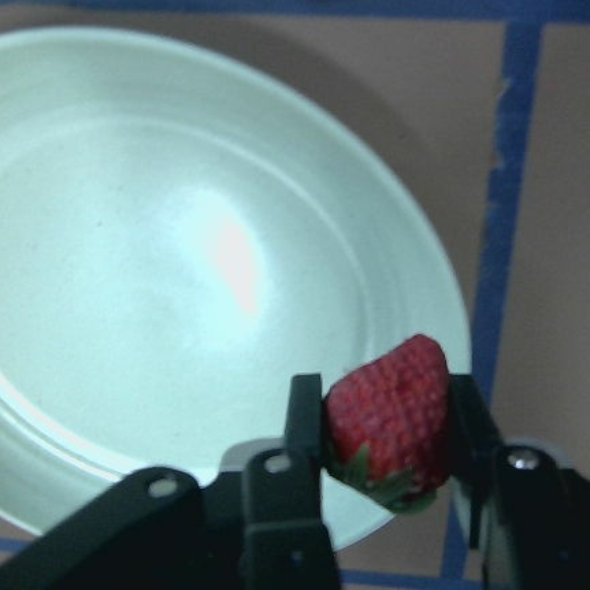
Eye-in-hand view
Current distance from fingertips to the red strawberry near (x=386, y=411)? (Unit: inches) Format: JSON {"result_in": 1.0}
